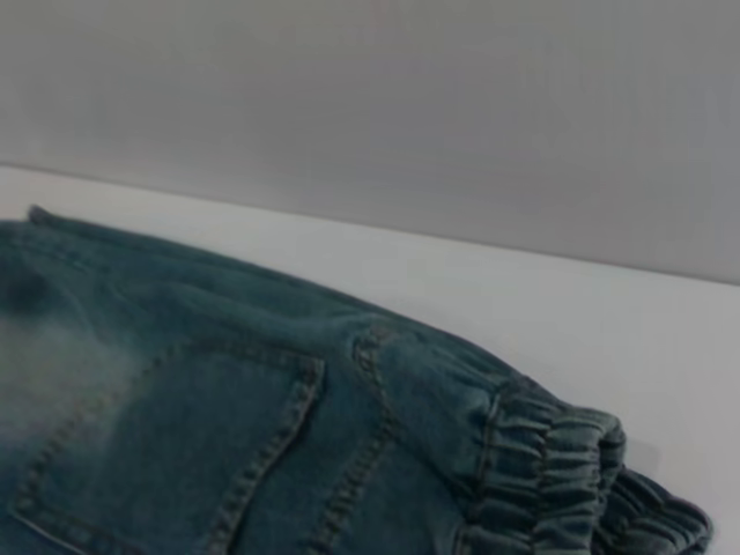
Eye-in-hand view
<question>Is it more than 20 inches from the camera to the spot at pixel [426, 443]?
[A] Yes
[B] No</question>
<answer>[B]</answer>
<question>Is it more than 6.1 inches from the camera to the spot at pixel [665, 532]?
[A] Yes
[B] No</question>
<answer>[A]</answer>
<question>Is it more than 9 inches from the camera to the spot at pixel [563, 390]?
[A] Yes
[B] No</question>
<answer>[A]</answer>
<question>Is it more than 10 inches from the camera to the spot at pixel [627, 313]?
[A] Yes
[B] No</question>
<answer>[A]</answer>
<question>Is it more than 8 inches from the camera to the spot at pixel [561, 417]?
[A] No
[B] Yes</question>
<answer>[B]</answer>
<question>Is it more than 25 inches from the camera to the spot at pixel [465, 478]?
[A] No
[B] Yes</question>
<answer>[A]</answer>
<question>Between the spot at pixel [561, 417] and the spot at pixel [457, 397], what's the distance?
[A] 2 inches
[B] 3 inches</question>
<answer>[A]</answer>
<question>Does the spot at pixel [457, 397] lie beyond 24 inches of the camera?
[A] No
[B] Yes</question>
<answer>[A]</answer>
